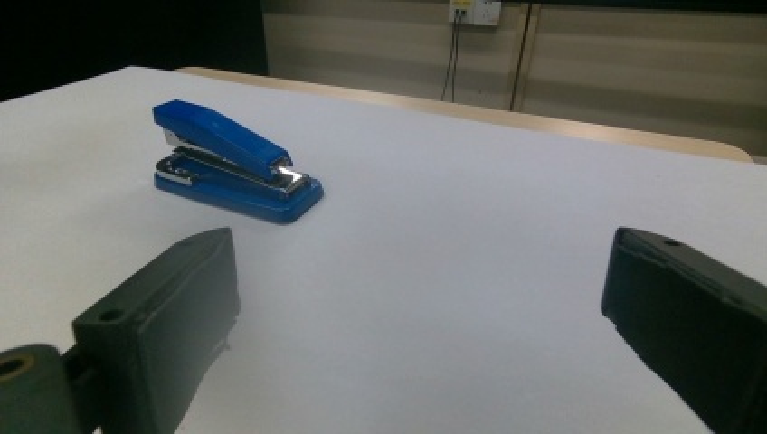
How wide does the blue stapler measure?
[1] 11 centimetres
[2] 6 centimetres
[2] 6 centimetres
What's the depth of the blue stapler in this frame?
[1] 53 centimetres
[2] 28 centimetres
[2] 28 centimetres
